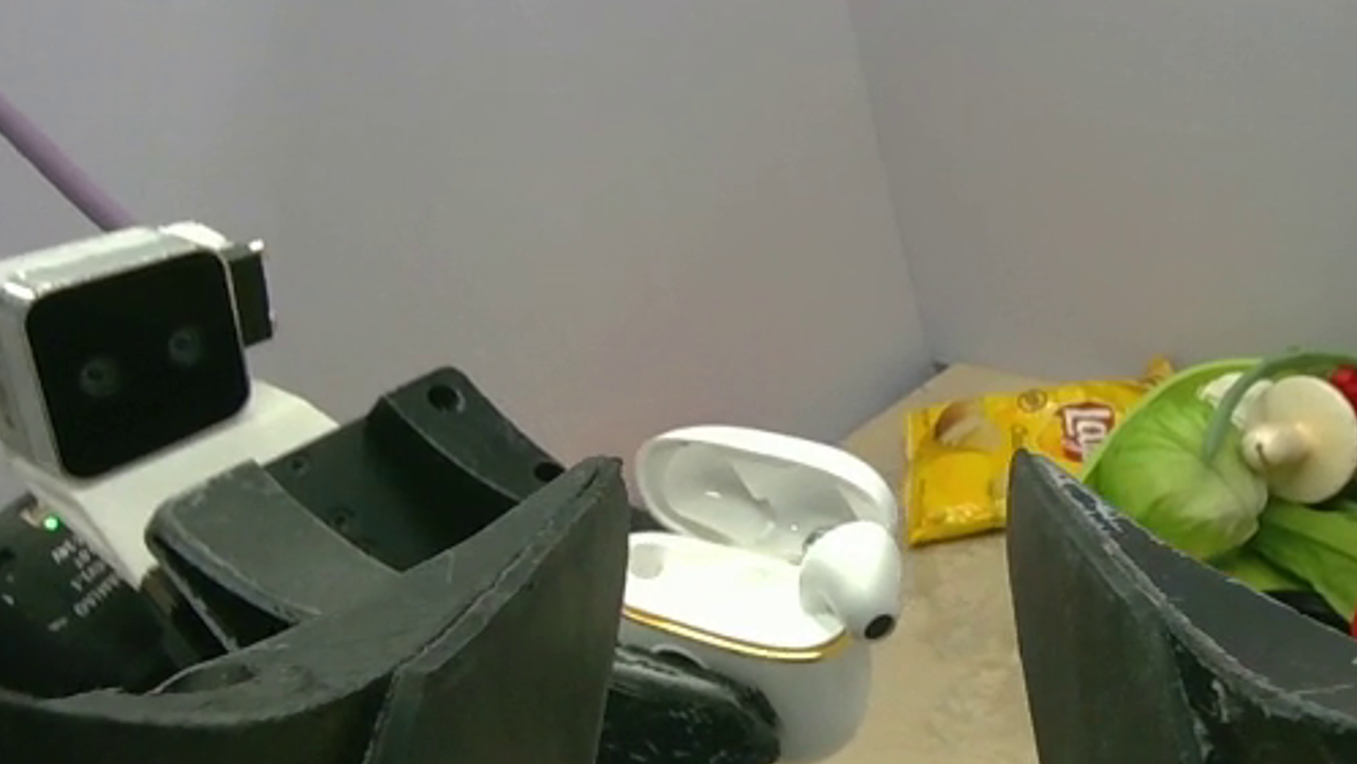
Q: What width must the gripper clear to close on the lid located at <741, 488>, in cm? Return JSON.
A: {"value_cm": 2.1}
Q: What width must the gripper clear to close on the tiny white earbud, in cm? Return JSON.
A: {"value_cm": 1.5}
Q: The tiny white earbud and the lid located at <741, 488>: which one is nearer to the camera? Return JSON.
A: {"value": "tiny white earbud"}
